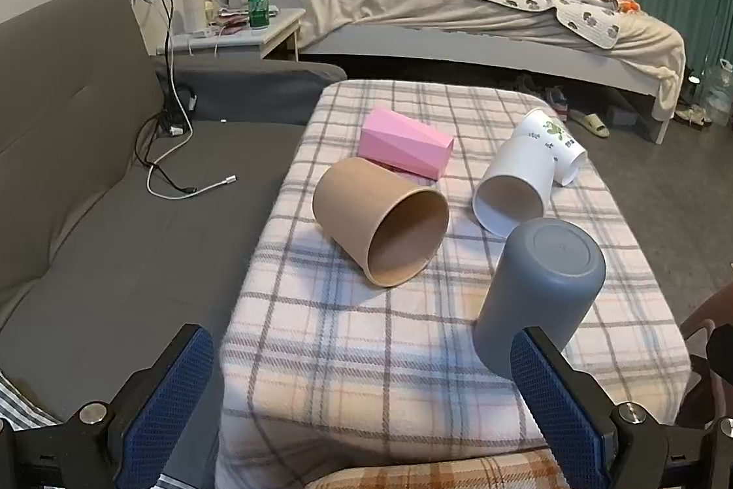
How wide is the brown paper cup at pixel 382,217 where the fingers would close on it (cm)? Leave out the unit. 7.7
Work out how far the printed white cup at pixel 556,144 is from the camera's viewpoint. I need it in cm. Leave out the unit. 42.3
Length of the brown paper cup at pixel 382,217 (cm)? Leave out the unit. 11.7
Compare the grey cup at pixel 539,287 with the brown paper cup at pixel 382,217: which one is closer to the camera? grey cup
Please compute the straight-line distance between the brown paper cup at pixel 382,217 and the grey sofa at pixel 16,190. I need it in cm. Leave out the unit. 69.6
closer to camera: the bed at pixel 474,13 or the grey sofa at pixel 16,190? grey sofa
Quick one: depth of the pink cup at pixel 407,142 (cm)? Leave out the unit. 43.0
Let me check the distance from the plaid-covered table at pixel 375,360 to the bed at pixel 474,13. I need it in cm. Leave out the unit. 157.3
